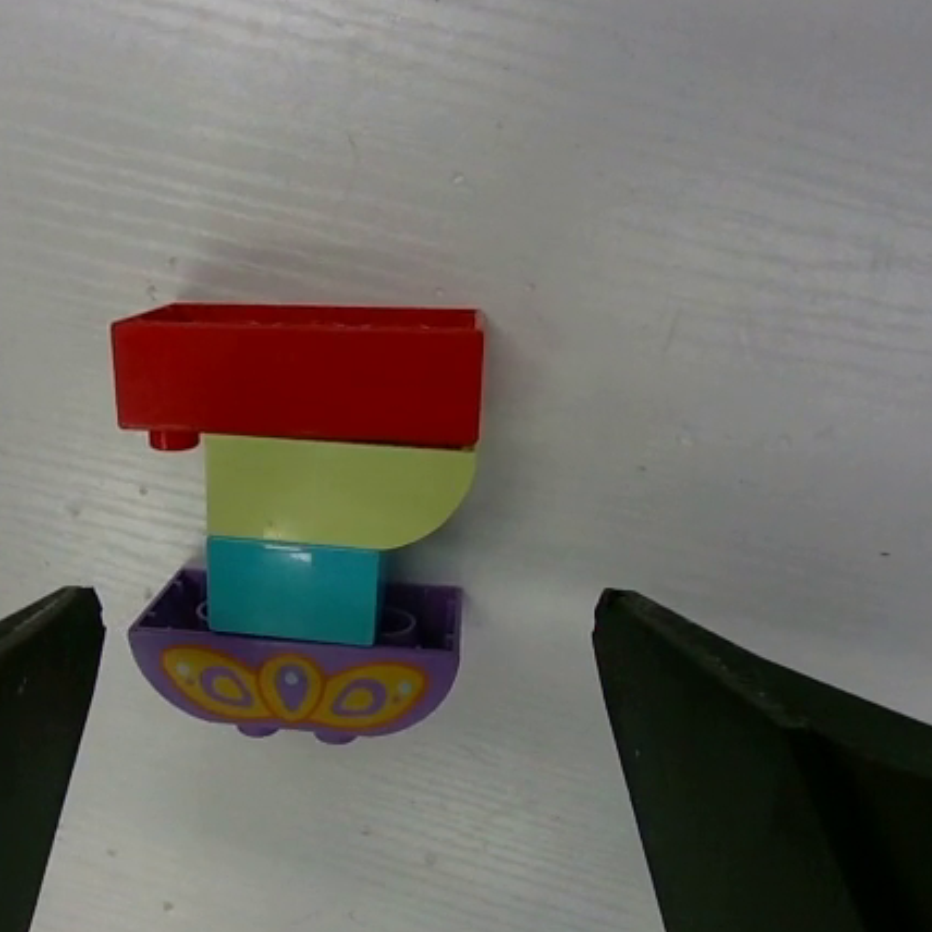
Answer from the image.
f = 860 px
In a 1x2 grid whose cells are indexed by increasing x, which cell contains the red lego at column 266, row 371, column 1 or column 0? column 0
In a Cartesian frame with y pointing up over the image, would subtracting the y of the teal brick at column 299, row 591 from the y of the red lego at column 266, row 371 give a negative or positive number? positive
Moving sideways at a steady speed, the red lego at column 266, row 371 would exit the picture quickest by heading which way, left or right? left
